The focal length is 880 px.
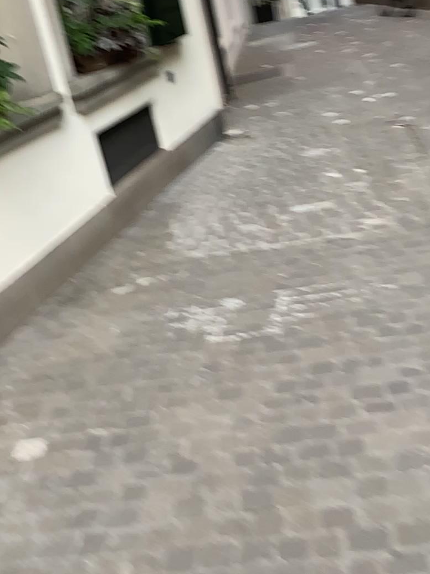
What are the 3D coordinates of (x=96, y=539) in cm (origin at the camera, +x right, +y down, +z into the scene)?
(-32, 69, 240)

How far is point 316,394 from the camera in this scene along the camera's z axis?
2.95m

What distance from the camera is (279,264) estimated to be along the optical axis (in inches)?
166

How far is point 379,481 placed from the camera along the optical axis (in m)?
2.43

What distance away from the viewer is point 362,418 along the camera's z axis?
9.04 ft

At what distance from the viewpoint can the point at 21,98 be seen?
14.7ft

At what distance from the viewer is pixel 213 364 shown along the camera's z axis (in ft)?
10.8

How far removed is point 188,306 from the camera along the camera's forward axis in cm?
389

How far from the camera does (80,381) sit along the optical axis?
3357mm

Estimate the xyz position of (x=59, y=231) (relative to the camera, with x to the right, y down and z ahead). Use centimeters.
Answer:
(-80, -28, 453)

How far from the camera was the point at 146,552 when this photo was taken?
2.31 metres

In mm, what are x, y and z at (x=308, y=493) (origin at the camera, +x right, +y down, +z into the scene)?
(259, 573, 2437)
